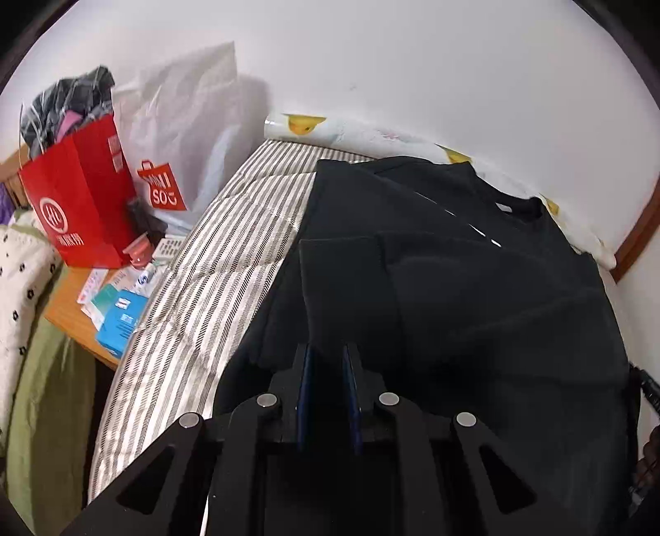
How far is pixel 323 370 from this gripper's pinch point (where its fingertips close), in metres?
0.012

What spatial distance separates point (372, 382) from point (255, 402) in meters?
0.043

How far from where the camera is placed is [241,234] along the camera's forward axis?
20.9cm

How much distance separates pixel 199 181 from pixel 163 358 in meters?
0.292

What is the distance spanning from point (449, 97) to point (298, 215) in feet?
1.016

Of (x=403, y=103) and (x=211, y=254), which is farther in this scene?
(x=403, y=103)

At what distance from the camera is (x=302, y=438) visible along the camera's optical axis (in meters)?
0.065

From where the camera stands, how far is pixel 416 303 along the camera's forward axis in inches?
6.11

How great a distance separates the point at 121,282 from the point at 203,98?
320mm

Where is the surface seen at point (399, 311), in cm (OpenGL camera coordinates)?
(4.6, -1.7, -15.2)

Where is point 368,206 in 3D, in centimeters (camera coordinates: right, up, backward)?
(3.8, 6.9, -21.8)

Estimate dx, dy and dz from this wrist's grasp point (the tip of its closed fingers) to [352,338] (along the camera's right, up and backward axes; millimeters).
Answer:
(15, 5, -6)

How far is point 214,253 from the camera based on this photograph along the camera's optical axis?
0.193m

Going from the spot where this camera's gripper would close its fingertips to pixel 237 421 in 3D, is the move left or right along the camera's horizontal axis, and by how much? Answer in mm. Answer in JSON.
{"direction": "left", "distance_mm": 27}

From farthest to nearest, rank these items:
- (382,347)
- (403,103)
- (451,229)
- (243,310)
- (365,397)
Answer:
(403,103), (451,229), (243,310), (382,347), (365,397)

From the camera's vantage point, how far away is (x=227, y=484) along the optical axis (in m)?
0.042

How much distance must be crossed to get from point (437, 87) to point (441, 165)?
0.135 m

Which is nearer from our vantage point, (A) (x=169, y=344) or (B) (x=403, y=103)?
(A) (x=169, y=344)

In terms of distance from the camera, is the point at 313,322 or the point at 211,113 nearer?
the point at 313,322

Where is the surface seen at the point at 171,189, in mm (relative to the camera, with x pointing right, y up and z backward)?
(-232, 141, -313)

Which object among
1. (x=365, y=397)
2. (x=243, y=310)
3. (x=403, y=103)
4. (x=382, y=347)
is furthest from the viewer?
(x=403, y=103)

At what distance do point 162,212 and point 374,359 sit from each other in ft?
1.341

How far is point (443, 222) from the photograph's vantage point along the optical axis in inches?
8.95

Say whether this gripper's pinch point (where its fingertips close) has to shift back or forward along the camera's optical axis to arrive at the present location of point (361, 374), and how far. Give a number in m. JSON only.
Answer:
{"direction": "back", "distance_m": 0.037}

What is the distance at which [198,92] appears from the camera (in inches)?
9.23

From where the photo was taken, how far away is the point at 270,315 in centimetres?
14.2

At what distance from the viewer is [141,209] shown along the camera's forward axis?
34.4 centimetres
